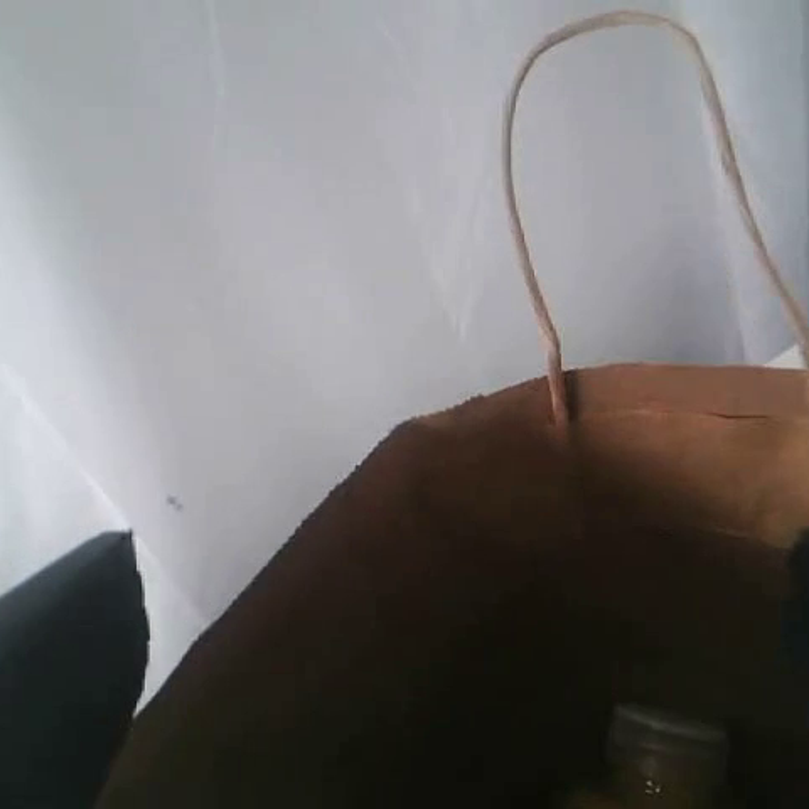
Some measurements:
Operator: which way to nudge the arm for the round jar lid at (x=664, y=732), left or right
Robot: Right
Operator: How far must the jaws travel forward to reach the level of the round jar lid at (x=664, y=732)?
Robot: 11.4 cm
